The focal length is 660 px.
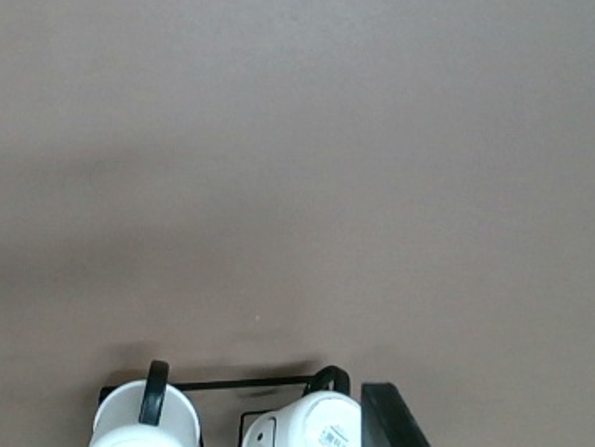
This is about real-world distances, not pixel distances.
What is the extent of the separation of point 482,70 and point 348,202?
0.574 feet

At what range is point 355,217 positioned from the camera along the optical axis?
2.111 feet

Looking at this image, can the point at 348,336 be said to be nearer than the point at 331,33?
No

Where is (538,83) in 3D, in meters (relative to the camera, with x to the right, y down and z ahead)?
(0.224, -0.133, 0.637)

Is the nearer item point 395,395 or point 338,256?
point 395,395

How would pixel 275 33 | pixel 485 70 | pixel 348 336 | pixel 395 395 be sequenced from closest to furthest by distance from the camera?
pixel 395 395, pixel 275 33, pixel 485 70, pixel 348 336

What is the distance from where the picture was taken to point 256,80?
0.596 metres

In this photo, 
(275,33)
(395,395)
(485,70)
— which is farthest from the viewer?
(485,70)

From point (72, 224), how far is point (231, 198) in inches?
6.02

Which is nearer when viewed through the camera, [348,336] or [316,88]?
[316,88]

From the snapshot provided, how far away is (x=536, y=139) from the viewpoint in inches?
25.63

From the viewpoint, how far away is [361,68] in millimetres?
608

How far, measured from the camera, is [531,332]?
0.701 metres

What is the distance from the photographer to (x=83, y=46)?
22.17 inches

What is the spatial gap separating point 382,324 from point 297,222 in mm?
135

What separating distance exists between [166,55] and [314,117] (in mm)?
148

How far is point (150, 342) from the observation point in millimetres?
645

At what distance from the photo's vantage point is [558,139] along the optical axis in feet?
2.146

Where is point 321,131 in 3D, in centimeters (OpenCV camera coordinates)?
(2.1, -8.7, 61.7)

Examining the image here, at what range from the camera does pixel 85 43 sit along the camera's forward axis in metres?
0.563

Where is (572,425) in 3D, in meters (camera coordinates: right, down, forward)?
(0.278, 0.205, 0.734)

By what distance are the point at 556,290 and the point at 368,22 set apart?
326 mm

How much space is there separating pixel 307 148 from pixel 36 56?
26.4 centimetres
